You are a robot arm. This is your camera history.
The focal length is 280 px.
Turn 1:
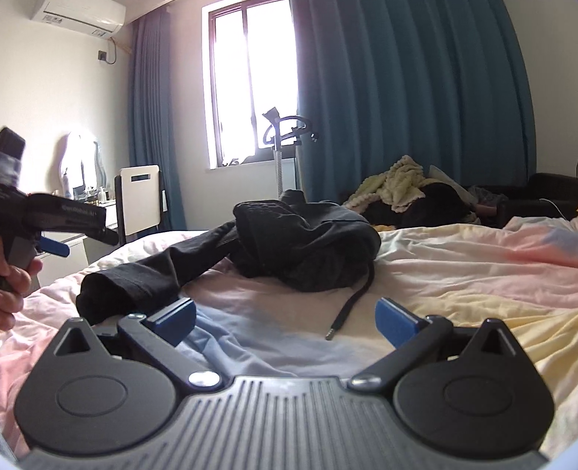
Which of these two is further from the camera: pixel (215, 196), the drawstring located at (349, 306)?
Pixel (215, 196).

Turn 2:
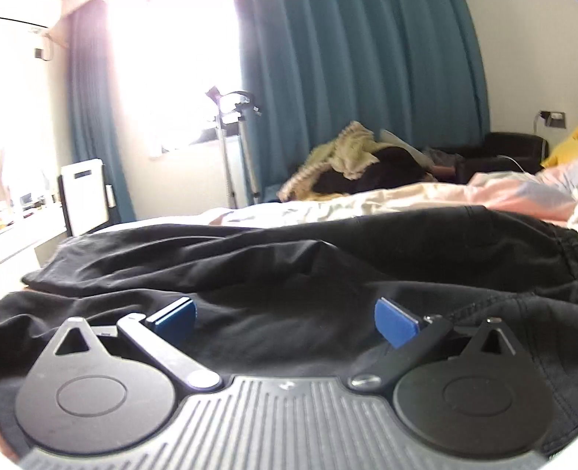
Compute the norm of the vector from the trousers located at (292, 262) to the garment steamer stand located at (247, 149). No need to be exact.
About 1.1 metres.

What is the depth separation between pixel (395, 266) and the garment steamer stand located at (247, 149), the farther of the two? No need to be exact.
About 1.0 metres.

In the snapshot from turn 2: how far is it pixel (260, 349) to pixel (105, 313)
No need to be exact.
About 0.2 metres.

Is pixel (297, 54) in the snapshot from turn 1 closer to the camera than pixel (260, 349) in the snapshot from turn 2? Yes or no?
No.

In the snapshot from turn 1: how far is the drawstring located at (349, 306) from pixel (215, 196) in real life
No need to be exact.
About 1.8 metres.

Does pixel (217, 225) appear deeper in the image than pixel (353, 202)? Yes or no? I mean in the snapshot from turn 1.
Yes.

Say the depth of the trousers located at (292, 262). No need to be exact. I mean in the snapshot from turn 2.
About 0.3 metres.

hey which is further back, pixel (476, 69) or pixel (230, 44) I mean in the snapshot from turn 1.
Pixel (230, 44).

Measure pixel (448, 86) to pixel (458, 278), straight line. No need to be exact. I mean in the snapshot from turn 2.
About 1.8 metres.

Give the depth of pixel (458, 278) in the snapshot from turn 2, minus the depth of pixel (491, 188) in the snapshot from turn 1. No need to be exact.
-1.1 metres.

